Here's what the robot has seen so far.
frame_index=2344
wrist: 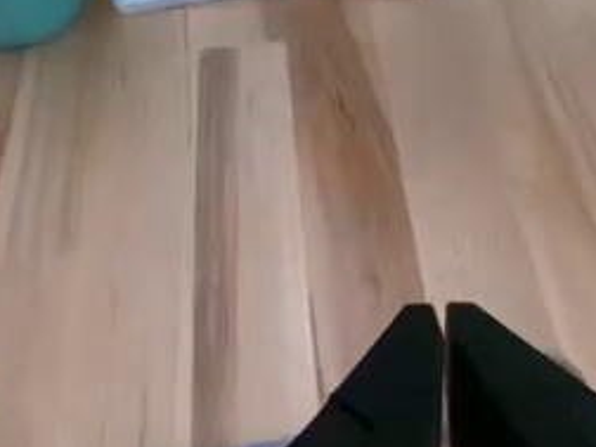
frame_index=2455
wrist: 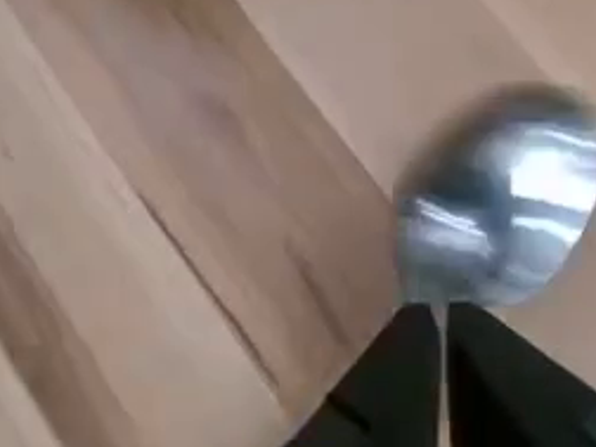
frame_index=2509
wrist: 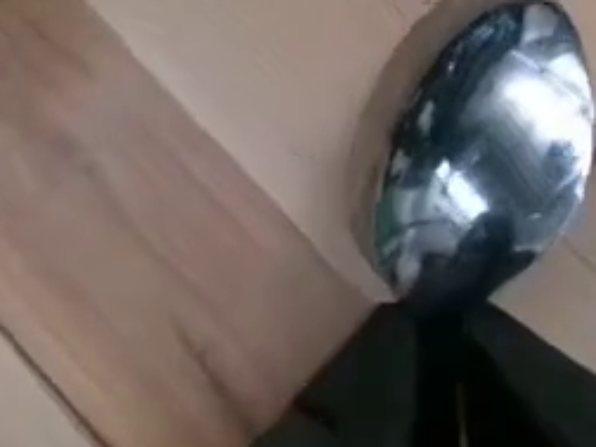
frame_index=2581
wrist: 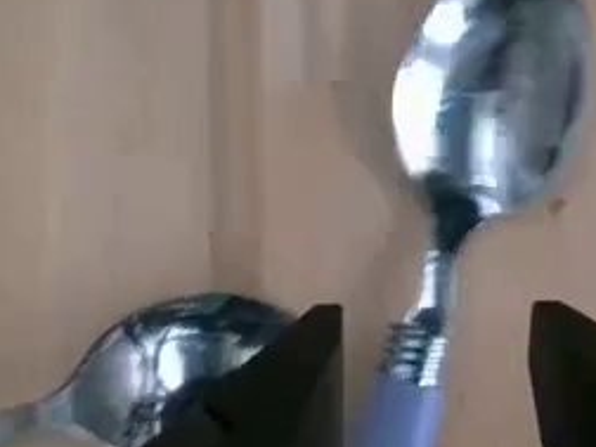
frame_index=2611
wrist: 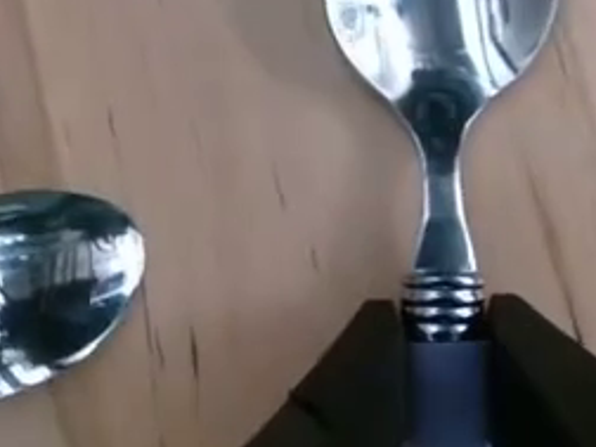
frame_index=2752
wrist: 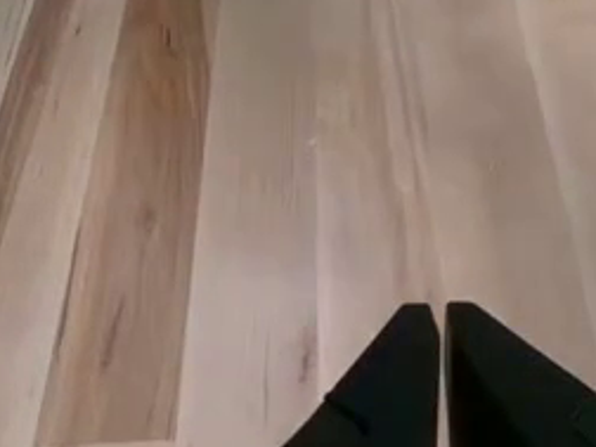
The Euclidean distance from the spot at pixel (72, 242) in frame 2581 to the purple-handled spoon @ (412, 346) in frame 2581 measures 3 inches.
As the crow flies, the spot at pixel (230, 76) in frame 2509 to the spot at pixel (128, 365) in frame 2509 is 2 inches.
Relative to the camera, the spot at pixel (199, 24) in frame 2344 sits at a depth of 16 inches.
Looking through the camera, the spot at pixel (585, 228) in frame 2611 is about 4 inches away.
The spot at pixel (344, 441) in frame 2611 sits 3 inches from the camera.
